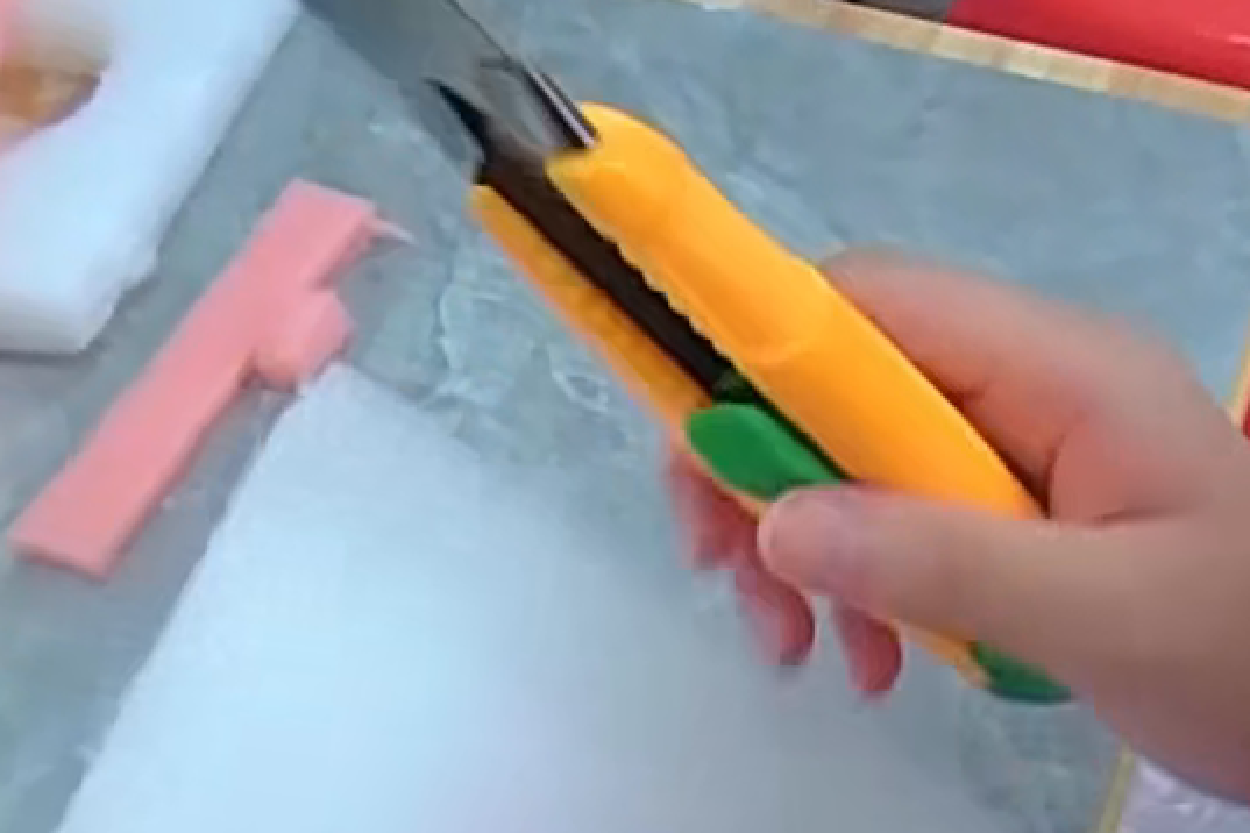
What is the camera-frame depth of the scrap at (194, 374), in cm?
43.5
